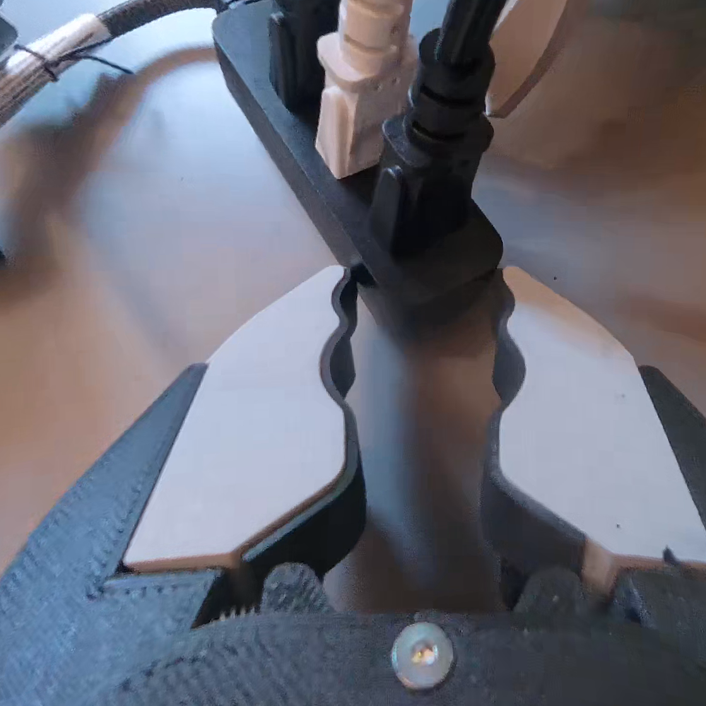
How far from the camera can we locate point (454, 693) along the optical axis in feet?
0.162

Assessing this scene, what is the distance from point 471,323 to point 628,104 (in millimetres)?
95

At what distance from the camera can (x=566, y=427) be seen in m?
0.078

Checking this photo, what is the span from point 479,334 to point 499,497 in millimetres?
88

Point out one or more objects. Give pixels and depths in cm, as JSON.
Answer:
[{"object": "black power strip", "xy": [338, 200], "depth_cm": 13.6}, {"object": "white plug", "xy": [364, 76], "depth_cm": 10.8}]

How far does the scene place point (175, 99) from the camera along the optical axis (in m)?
0.196

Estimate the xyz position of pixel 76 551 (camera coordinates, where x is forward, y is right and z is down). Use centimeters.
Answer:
(7.1, -3.2, 2.3)

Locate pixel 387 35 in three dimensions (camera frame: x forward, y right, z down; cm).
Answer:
(10.1, 0.8, -6.8)

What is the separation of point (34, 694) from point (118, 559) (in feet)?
0.046

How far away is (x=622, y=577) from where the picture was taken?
0.060 meters

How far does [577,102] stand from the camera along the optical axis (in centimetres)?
15.9

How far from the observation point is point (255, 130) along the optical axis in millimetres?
173

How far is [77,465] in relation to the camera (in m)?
0.175

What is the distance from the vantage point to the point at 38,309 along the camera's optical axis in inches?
7.47
